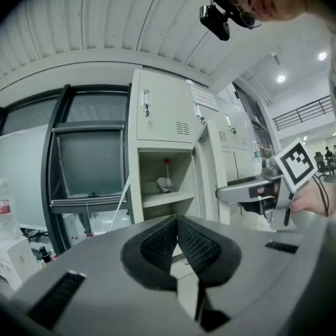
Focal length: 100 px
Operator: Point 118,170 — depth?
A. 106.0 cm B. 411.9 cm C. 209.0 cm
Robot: A.
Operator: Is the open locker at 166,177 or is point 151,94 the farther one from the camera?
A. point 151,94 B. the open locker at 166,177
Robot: B.
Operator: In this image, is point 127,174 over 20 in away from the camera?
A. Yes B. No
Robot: A.
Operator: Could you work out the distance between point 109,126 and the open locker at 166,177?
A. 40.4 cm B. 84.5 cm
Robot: B.
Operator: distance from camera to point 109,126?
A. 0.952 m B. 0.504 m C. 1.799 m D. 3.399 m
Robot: A.
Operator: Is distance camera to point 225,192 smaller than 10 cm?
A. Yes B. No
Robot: B.
